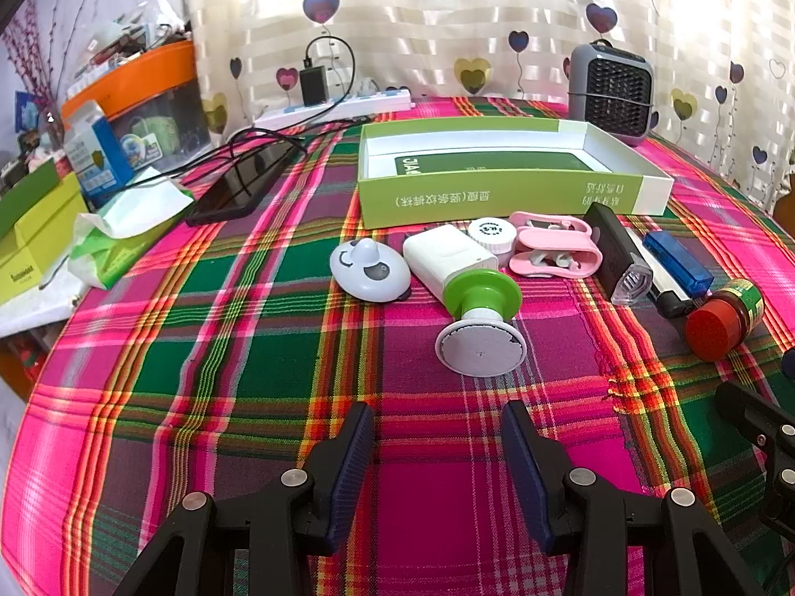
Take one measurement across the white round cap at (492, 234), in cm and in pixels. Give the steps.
Physical size: about 2.6 cm
Endpoints: (468, 228), (514, 241)
Size in pixels = sqrt((514 - 468)^2 + (241 - 228)^2) = 48 px
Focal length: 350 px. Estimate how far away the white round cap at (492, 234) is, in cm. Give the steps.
Distance = focal length * physical size / size in pixels = 350 * 2.6 / 48 = 19.0 cm
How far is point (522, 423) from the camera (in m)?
0.098
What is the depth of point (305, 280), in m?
0.185
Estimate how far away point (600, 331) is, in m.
0.154
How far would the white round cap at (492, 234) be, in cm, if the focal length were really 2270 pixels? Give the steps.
Distance = focal length * physical size / size in pixels = 2270 * 2.6 / 48 = 123.0 cm
